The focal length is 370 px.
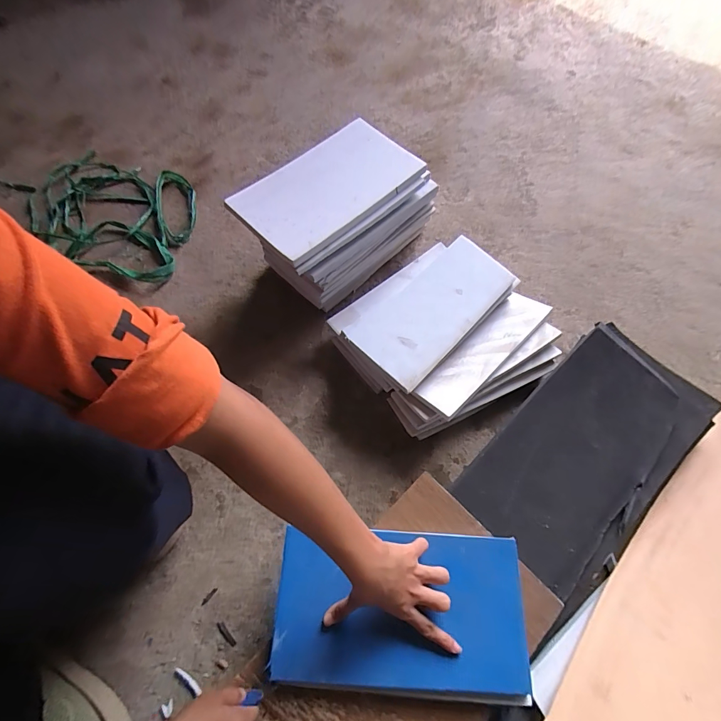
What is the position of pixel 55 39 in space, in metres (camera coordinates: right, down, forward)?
(-0.852, -0.897, 1.037)

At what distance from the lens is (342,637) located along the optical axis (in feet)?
1.345

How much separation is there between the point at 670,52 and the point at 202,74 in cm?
133.3

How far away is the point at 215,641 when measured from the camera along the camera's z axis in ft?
1.582

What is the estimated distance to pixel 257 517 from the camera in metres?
0.542

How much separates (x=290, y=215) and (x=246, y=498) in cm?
41.8

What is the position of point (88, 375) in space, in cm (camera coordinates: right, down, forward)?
(-14.0, 0.8, 19.1)

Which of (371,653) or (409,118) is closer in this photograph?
(371,653)

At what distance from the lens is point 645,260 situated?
2.499 ft

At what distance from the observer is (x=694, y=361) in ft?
2.223

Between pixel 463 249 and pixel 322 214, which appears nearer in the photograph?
pixel 322 214

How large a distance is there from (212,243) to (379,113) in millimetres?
534

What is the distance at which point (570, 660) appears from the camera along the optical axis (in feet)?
1.439

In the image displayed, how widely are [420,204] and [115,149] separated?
0.686m

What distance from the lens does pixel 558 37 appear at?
112.1 centimetres

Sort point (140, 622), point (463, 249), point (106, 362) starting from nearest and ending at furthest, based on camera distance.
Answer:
1. point (106, 362)
2. point (140, 622)
3. point (463, 249)

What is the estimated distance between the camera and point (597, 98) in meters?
0.999

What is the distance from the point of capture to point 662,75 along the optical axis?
3.497 feet

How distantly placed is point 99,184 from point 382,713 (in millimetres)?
1014

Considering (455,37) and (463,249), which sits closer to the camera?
(463,249)

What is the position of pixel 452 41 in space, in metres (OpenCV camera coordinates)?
(0.269, -0.936, 1.087)

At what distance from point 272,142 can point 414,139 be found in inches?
13.15

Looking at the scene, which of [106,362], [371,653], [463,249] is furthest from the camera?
[463,249]
